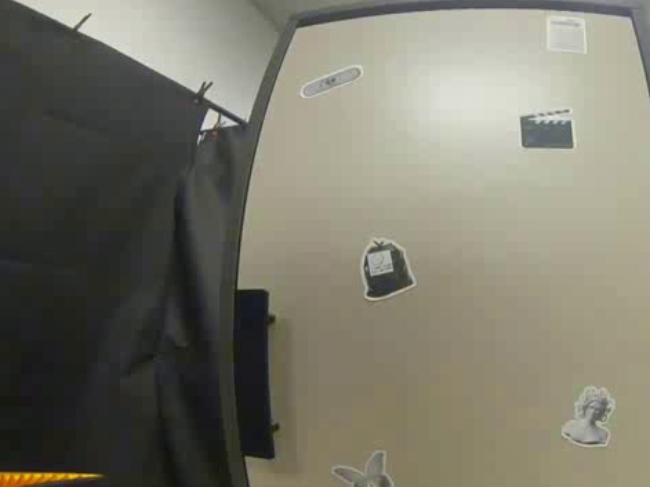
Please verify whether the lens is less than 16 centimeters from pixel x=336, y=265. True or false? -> False
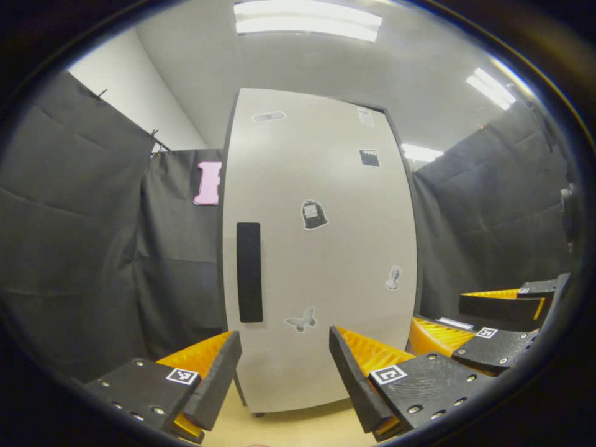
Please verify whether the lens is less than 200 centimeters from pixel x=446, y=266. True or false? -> True
